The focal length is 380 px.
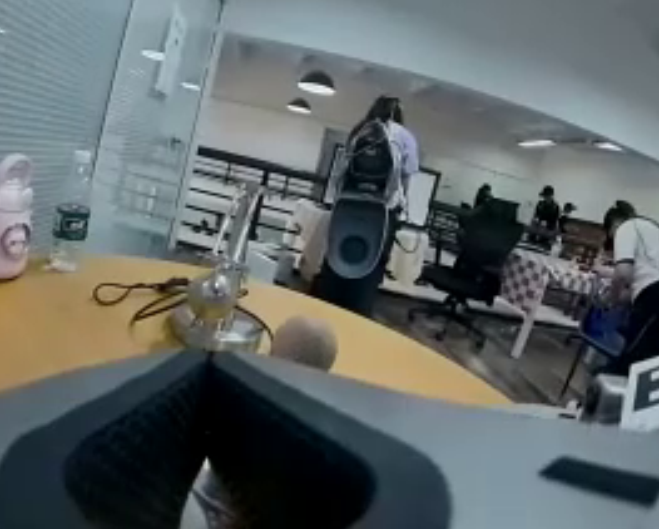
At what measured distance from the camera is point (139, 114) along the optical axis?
1454mm

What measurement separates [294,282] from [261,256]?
0.412 metres

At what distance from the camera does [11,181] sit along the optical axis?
0.426m

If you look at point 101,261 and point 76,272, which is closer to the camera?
point 76,272

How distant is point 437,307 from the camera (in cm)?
364.2

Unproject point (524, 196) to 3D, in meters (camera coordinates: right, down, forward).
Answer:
(2.884, -0.873, 5.545)

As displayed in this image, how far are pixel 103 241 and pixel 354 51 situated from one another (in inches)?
115.41

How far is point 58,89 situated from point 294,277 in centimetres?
275.4

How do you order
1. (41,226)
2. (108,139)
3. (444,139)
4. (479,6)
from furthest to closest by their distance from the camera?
(444,139) → (479,6) → (108,139) → (41,226)

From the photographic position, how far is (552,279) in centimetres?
301.5

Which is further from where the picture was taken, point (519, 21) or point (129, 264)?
point (519, 21)

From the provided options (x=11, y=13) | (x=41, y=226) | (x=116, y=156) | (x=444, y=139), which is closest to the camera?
(x=11, y=13)

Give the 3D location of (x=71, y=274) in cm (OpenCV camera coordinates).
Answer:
(-46.4, 3.8, 59.2)

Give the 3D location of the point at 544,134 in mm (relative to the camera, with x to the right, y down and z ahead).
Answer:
(3143, -1671, 5163)

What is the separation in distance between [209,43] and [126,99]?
1.768 meters

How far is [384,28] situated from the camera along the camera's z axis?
3.278 meters

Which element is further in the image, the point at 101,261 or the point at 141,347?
the point at 101,261

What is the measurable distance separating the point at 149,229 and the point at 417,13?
3238 mm

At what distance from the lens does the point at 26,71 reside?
1.949 feet

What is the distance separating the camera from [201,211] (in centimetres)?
393.6

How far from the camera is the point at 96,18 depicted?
81.6cm

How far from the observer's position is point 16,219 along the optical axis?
1.450 ft

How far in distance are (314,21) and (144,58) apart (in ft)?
7.823
